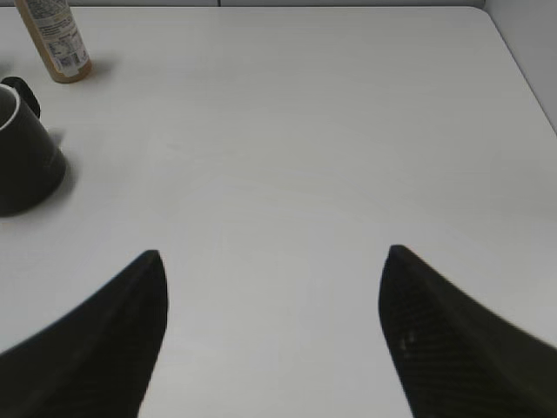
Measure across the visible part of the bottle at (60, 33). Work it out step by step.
True size ≈ 5.0 cm
Edges: (36, 45), (76, 26)
Apparent size = √((76 − 36)² + (45 − 26)²) = 44 px
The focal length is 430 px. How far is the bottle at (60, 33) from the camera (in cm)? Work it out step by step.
Distance from the camera = focal length × true size ÷ apparent size = 430 × 5.0 ÷ 44 = 48.9 cm
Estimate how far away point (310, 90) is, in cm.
50.6
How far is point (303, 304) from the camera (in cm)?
34.0
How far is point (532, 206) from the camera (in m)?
0.395
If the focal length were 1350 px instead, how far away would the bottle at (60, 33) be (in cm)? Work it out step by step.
Distance from the camera = focal length × true size ÷ apparent size = 1350 × 5.0 ÷ 44 = 153.4 cm
